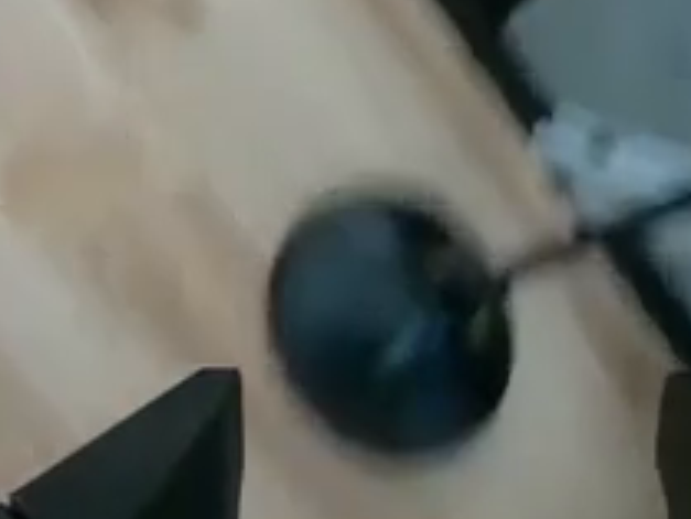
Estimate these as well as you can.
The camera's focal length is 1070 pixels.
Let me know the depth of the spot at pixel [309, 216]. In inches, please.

10.9 inches

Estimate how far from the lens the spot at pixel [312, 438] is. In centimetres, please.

25.4 centimetres

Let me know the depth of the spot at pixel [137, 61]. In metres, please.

0.267 metres

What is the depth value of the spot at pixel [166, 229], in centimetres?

25.4 centimetres

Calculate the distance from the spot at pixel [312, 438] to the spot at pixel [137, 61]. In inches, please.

4.0 inches

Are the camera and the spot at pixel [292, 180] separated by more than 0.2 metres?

yes

